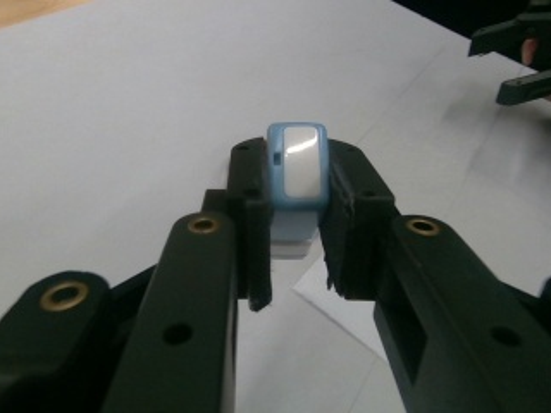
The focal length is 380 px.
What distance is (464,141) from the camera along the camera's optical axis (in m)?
0.36

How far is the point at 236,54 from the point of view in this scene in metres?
0.36

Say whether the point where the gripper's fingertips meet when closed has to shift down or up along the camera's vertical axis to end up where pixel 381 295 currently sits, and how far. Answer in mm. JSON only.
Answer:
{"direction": "down", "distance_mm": 25}

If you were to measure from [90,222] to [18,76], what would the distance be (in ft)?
0.49

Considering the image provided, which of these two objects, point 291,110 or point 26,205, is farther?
point 291,110

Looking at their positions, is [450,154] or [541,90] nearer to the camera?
[541,90]

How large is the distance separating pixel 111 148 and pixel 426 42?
40.2 centimetres

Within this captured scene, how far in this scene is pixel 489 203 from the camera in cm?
31.4

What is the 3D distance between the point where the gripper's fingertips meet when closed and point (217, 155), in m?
0.18

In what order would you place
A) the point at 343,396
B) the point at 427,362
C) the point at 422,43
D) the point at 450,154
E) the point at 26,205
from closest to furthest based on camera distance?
the point at 427,362 < the point at 343,396 < the point at 26,205 < the point at 450,154 < the point at 422,43

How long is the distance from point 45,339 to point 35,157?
0.23 meters

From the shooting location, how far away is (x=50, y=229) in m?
0.21

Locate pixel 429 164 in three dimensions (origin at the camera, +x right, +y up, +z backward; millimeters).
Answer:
(134, 37, -328)

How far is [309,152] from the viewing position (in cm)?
10.4

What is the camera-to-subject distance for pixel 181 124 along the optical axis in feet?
0.95

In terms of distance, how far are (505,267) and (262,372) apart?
0.650ft

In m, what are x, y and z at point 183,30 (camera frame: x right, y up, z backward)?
(-0.091, 0.174, -0.366)

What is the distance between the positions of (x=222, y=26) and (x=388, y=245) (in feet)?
1.22

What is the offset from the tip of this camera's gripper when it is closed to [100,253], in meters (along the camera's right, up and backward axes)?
(-0.103, -0.032, -0.105)

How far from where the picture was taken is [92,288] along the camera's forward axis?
6.1 cm

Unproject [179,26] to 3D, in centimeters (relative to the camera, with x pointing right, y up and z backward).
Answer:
(-9.5, 17.9, -36.9)

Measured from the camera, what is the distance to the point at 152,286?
0.06 metres

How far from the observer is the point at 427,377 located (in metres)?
0.06

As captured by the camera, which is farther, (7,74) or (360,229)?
(7,74)

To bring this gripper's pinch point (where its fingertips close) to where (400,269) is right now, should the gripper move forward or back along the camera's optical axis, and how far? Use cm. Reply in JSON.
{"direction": "back", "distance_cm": 3.3}

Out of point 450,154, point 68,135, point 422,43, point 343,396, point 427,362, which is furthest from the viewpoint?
point 422,43

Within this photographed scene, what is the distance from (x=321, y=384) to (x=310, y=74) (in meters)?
0.28
